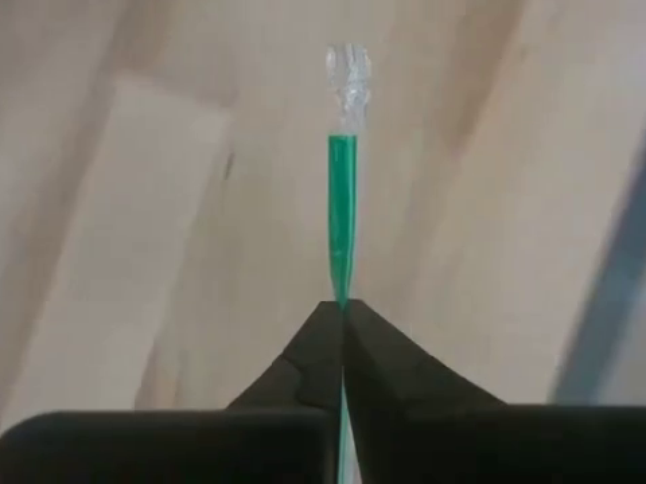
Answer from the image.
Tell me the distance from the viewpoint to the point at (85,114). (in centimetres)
approximately 14.4 cm

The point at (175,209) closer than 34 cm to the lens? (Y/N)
Y

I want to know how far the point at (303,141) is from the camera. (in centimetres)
approximately 16.2 cm

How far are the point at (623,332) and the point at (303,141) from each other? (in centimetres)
approximately 17.3 cm

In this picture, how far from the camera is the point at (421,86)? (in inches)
approximately 6.7 in

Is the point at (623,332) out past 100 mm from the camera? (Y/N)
Y

